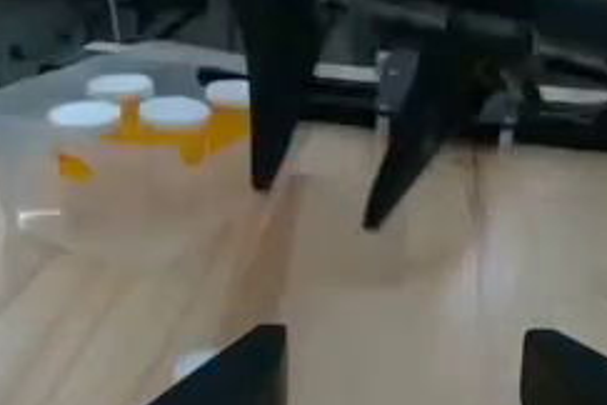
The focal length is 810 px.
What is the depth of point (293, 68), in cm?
30.5
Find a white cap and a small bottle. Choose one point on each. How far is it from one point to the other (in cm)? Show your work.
White cap: pixel (176, 113), depth ≈ 51.8 cm
Small bottle: pixel (126, 88), depth ≈ 55.8 cm
Gap across the image ≈ 4.9 cm
Depth gap = 55.8 - 51.8 = 4.0 cm
Distance = sqrt(gap across the image^2 + depth gap^2) = sqrt(4.9^2 + 4.0^2) = 6.3 cm
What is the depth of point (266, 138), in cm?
30.7
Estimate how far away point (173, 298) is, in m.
0.456
